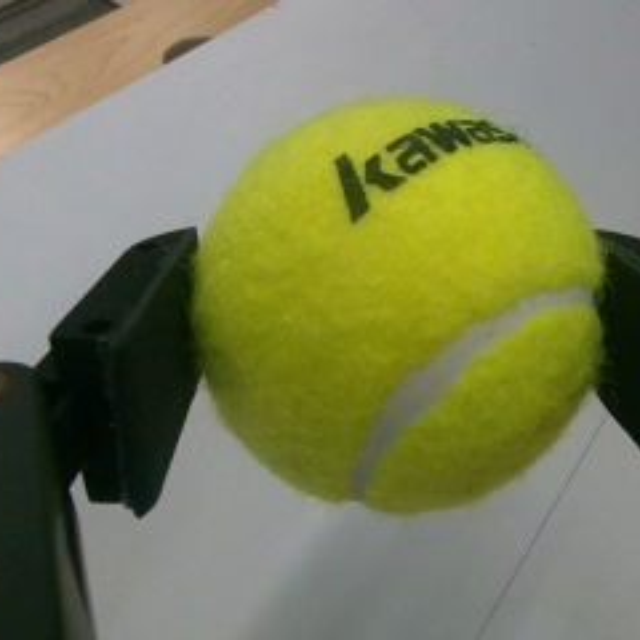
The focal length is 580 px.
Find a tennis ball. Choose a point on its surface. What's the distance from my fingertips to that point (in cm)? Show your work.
Where the fingertips would meet: at (379, 295), depth ≈ 10.8 cm
Tennis ball: at (398, 276), depth ≈ 6.2 cm
Forward = object depth - fingertip depth = 6.2 - 10.8 = -4.6 cm
Right of the fingertips ≈ 0.0 cm
Down from the fingertips ≈ 0.0 cm
Total distance = √(forward² + right² + down²) = √((-4.6)² + 0.0² + 0.0²) = 4.6 cm
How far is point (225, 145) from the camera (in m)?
0.30
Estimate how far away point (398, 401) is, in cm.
6.4
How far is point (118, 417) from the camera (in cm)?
7.2
